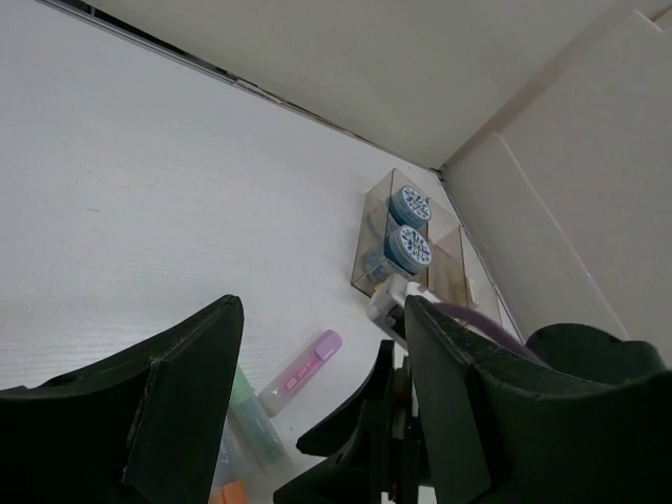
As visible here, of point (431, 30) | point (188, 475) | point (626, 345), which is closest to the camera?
point (188, 475)

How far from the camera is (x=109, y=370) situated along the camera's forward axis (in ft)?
0.264

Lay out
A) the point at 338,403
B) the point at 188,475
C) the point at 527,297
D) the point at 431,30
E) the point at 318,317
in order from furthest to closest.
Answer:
1. the point at 527,297
2. the point at 431,30
3. the point at 318,317
4. the point at 338,403
5. the point at 188,475

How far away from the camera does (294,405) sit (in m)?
0.376

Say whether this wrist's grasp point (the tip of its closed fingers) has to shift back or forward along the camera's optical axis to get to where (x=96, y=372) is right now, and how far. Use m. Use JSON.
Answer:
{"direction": "back", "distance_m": 0.070}

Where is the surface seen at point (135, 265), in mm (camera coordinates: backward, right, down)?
(-350, -174, 6)

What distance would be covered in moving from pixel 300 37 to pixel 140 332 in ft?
1.653

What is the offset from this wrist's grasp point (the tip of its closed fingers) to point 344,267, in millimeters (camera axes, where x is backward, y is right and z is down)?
(-389, 14, -4)

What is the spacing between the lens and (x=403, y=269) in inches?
20.84

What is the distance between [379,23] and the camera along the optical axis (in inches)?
25.15

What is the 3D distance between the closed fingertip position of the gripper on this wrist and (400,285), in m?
0.110

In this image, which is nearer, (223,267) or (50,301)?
(50,301)

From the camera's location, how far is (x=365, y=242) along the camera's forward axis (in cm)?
57.2

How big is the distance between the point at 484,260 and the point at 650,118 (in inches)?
14.91

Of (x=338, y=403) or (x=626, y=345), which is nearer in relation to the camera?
(x=626, y=345)

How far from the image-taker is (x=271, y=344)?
39.5 cm

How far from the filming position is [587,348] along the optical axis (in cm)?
20.4

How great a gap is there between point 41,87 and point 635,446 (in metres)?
0.501

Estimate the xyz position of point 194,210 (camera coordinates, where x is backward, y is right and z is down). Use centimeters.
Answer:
(-42.5, -14.9, -4.9)

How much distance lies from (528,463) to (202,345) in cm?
7.9

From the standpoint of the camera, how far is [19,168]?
12.98 inches

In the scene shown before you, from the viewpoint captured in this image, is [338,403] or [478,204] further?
[478,204]

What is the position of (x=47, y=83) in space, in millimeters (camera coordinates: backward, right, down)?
(-395, -283, -170)

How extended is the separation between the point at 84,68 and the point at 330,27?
0.351m

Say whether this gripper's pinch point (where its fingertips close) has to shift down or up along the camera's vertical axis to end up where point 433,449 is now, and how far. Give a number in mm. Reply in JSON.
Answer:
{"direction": "down", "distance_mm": 36}

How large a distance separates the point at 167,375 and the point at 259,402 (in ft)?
0.940

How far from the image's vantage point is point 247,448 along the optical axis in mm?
324
